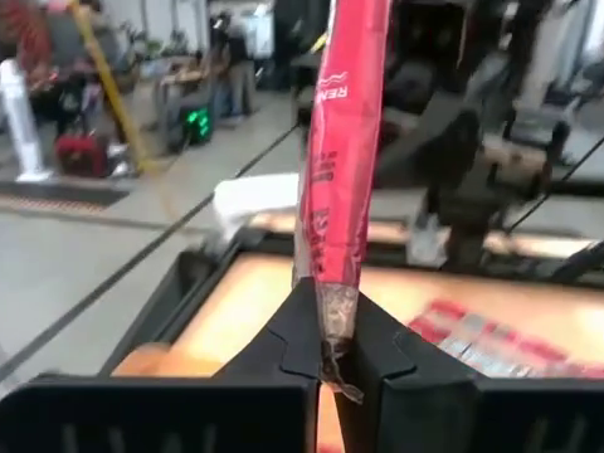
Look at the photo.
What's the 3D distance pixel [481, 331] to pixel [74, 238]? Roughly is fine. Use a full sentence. The actual distance between pixel [481, 331] and pixel [74, 238] is close to 2.8 m.
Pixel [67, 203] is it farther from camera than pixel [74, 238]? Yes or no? Yes
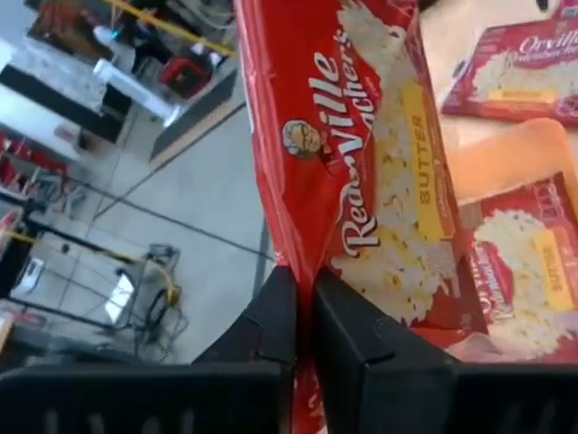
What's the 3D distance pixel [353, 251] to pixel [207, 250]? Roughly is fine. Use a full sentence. The actual distance between pixel [353, 251] and pixel [207, 250] is close to 2.5 m.
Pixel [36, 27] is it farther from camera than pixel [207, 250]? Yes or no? Yes
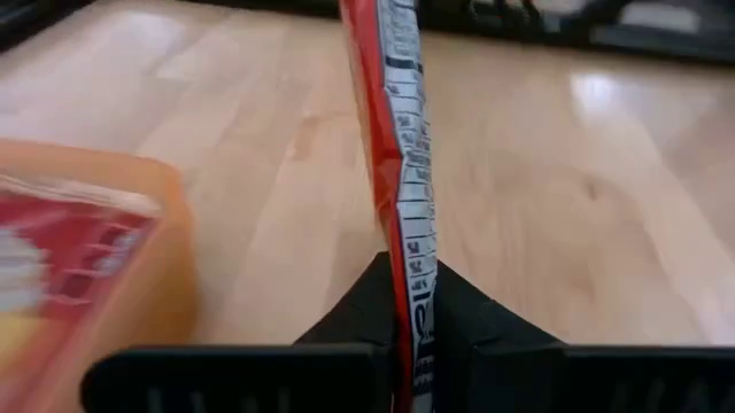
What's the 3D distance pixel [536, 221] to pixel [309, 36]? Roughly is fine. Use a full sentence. The actual distance between pixel [536, 221] and pixel [309, 36] is close to 0.3 m.
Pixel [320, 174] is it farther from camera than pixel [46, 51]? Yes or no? No
